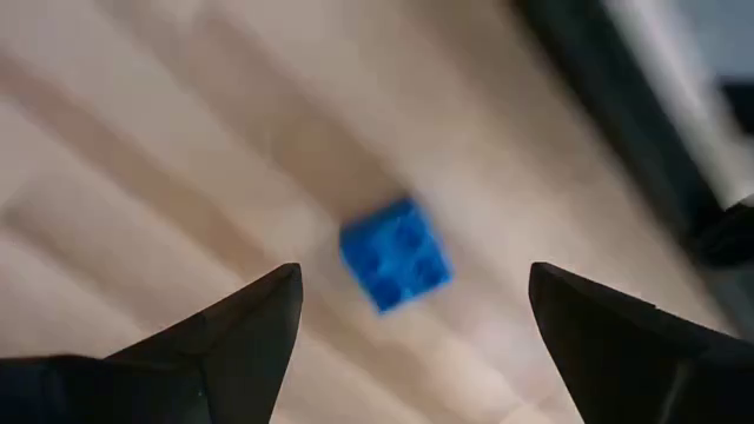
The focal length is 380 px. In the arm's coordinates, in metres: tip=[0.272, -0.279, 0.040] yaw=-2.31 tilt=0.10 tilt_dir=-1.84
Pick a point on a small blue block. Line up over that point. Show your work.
Small blue block: at (391, 252)
Going straight down, the gripper lands at: (408, 243)
Error right in the picture ~ -0.006 m
Error up in the picture ~ -0.004 m
Picture right, in the arm's axes = (cos(yaw), sin(yaw)) = (cos(-2.31), sin(-2.31)) = (-0.674, -0.739)
Picture up, in the arm's axes = (-sin(yaw), cos(yaw)) = (0.739, -0.674)
Move = error right * picture right + error up * picture up = -0.006 * (-0.674, -0.739) + (-0.004) * (0.739, -0.674) = (0.001, 0.007) m
Target = tip + move = (0.272, -0.279) + (0.001, 0.007) = (0.273, -0.272) m
Length of the move = sqrt(0.001**2 + 0.007**2) = 0.007 m
Lined up to begin with (within 0.02 m)? 0.007 < 0.02, so yes
